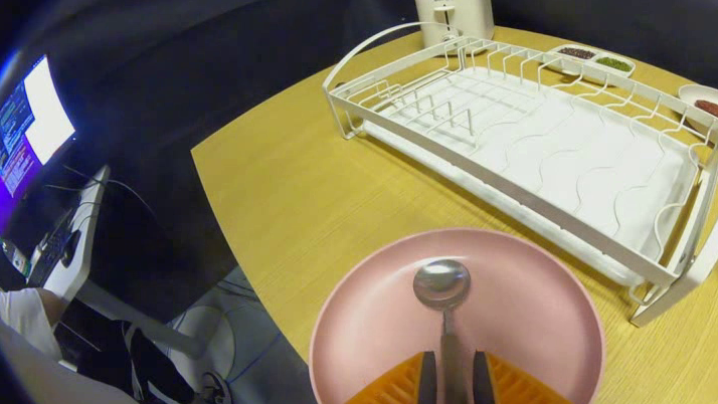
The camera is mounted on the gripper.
In this image, the white dish rack at pixel <547, 154> is behind the pink plate at pixel <537, 325> by roughly 11.6cm.
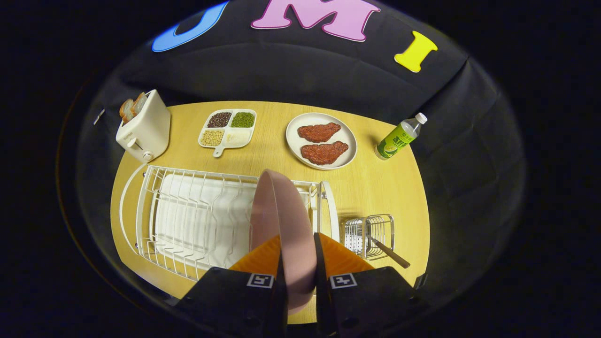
In this image, the white plate at pixel <321, 141> is behind the dish rack at pixel <188, 216> by roughly 15.2cm.
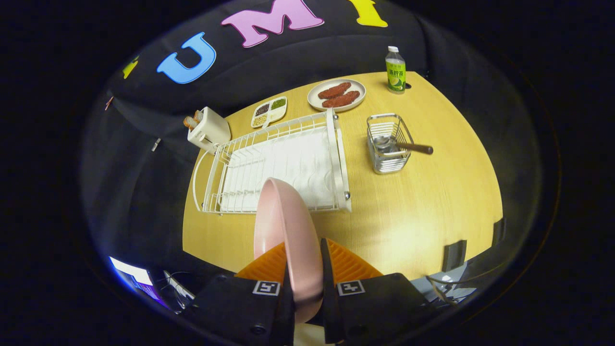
In this image, the toaster at pixel <207, 129> is behind the yellow wooden table at pixel <432, 202> by roughly 20.3cm.
